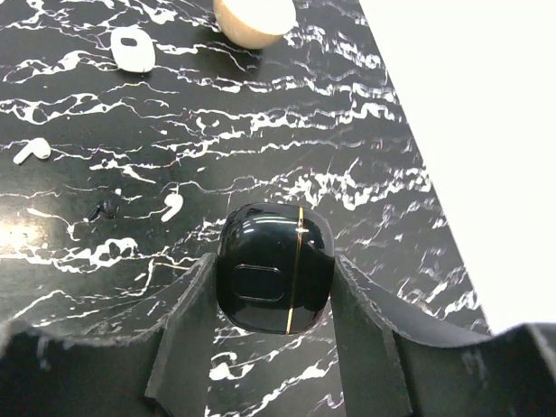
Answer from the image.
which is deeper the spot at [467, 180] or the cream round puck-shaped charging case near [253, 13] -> spot at [467, 180]
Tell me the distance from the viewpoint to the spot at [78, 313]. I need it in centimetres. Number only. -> 31
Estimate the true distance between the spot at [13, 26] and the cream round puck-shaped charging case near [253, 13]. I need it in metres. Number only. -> 0.27
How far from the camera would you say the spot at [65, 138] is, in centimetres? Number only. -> 36
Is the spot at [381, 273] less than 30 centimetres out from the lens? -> no
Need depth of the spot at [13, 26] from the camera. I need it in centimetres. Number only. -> 37
